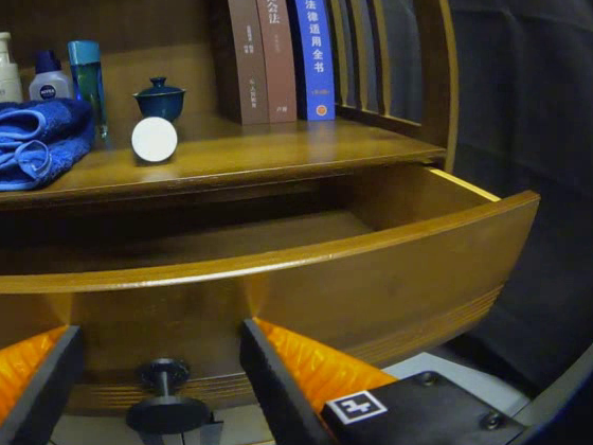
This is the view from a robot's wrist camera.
Q1. Measure how far the drawer at <172, 295> and the lidded dark cup at <161, 100> are from each other. I need it in cm.
A1. Roughly 35.3 centimeters.

Q2. How much distance separates the camera from the lidded dark cup at <161, 100>? I need it in cm.
A2. Roughly 38.5 centimeters.

Q3. Compared with the drawer at <172, 295>, is the small white-and-blue bottle at <50, 82> closer to the camera?
A3. No.

Q4. Report the point-to-point distance between pixel <381, 253> and the small white-and-blue bottle at <50, 82>. I need it in cm.
A4. Roughly 43.7 centimeters.

Q5. I want to know how far pixel <285, 113> is from the camera. I need it in cm.
A5. Roughly 41.8 centimeters.

Q6. Of the two, pixel <276, 285> and the white ball at <154, 141>, which is closest to the camera?
A6. Pixel <276, 285>.

